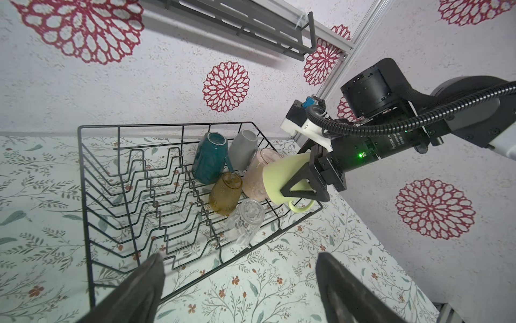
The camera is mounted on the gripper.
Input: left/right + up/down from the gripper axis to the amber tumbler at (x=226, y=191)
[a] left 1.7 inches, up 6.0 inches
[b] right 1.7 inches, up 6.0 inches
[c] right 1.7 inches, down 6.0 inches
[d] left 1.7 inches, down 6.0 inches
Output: [d]
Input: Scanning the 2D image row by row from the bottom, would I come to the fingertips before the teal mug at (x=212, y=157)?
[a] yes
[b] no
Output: [a]
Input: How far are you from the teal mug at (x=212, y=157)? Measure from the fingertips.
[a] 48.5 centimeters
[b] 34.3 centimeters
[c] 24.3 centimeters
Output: [b]
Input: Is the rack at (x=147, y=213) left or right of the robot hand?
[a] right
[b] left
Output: [b]
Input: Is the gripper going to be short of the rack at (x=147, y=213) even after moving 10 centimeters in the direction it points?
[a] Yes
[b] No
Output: [a]
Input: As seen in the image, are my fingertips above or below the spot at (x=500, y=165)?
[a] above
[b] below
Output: [b]
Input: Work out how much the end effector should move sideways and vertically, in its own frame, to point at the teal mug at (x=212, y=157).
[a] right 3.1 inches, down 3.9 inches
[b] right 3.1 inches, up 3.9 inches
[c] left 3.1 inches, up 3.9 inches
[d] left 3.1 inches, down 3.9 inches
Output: [d]
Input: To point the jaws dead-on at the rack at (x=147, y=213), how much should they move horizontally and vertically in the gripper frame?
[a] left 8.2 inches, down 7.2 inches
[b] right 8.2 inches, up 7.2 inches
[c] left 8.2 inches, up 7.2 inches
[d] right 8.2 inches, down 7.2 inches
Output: [a]
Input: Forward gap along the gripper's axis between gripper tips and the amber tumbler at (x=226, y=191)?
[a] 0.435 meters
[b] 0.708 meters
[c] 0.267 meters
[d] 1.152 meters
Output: [c]
